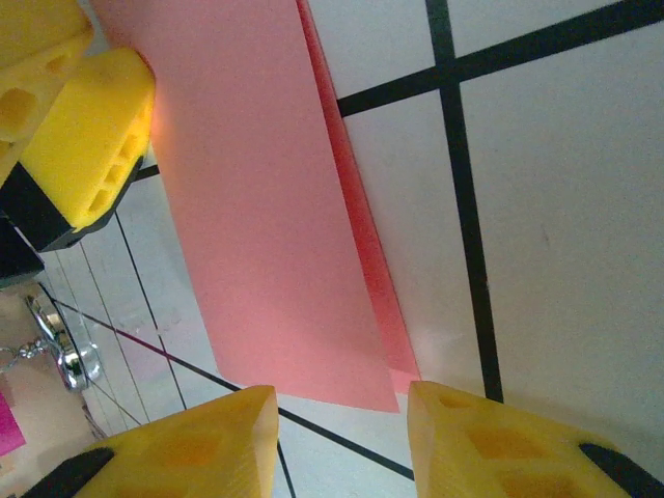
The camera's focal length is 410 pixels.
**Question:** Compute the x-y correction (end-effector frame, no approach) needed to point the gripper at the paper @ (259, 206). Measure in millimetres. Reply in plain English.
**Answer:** Centering the claw on the paper @ (259, 206) means moving it 24 millimeters to the left and 30 millimeters up.

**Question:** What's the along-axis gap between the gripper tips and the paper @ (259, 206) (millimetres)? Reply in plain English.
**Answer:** The paper @ (259, 206) lies ahead of the gripper tips, along the gripper axis, by 48 millimeters.

